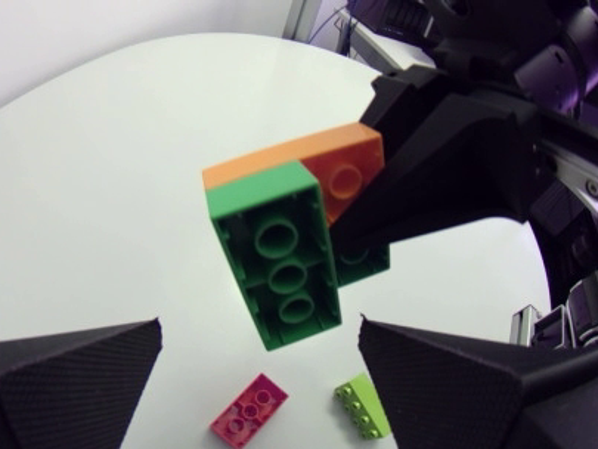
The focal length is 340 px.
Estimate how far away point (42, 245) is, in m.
0.310
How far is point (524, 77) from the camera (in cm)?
8.6
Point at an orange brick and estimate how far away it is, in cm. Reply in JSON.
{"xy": [340, 154], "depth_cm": 10.7}
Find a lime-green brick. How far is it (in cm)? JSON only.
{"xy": [356, 392], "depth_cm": 26.0}
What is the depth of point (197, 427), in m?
0.247
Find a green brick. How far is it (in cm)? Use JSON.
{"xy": [265, 207], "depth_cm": 9.8}
